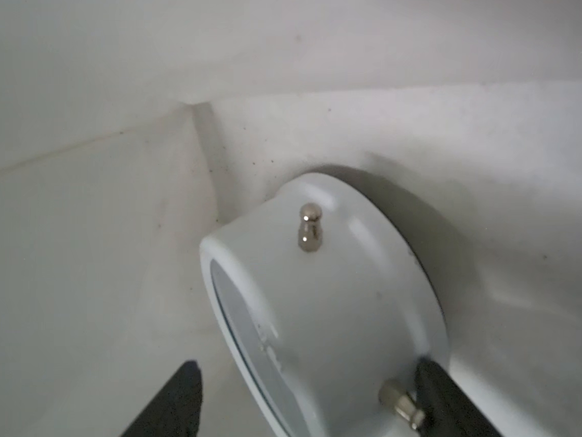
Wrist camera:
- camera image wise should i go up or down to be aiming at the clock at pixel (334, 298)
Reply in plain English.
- For pointing at the clock at pixel (334, 298), the required shift in the wrist image is up.
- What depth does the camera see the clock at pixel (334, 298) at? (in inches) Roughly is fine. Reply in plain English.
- The camera is separated from the clock at pixel (334, 298) by 4 in.
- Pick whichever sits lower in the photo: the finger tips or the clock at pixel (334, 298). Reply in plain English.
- The finger tips are lower in the photo.
